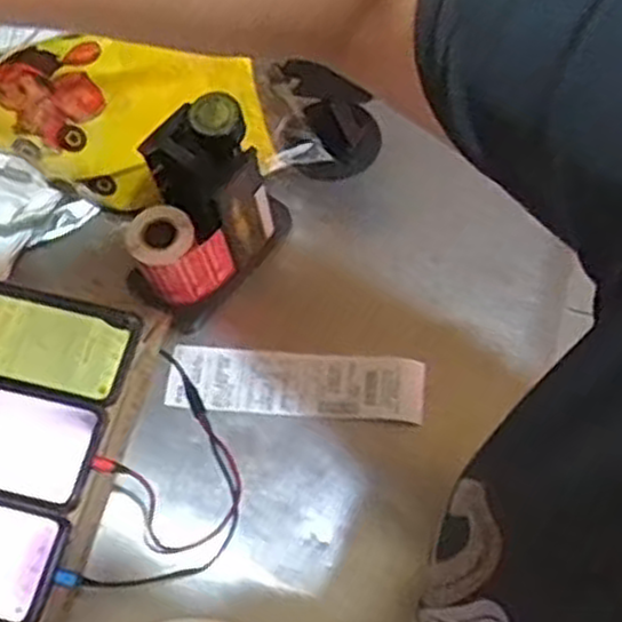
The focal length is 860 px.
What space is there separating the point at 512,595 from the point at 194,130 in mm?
420

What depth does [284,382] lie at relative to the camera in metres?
0.725

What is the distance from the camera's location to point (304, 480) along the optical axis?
27.28 inches

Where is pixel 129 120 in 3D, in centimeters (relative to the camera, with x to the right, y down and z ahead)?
(-15.0, -15.8, 71.7)

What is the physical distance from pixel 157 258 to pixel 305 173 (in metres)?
0.193

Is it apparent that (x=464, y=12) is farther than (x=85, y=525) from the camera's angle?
No

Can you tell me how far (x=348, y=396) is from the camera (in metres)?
0.715

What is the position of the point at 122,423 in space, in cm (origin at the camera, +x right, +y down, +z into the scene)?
(-13.9, 8.3, 65.0)

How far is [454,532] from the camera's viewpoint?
37.8 cm

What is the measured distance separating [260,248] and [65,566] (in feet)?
0.983

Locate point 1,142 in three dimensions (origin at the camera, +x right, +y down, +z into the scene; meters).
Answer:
(-0.264, -0.145, 0.744)

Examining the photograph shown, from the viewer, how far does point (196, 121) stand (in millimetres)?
636

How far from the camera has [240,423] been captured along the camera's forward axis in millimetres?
716

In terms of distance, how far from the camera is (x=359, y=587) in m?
0.682

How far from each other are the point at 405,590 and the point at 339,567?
5.7 centimetres

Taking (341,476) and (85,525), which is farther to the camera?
(341,476)

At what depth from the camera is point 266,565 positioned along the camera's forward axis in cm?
68.1

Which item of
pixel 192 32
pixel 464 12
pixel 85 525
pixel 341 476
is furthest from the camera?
pixel 341 476

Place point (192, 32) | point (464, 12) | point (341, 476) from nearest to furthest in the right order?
1. point (464, 12)
2. point (192, 32)
3. point (341, 476)

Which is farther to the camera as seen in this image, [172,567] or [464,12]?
[172,567]

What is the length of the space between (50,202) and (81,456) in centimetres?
26.6

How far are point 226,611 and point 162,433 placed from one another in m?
0.149

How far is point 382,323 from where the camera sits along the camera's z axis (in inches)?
30.51
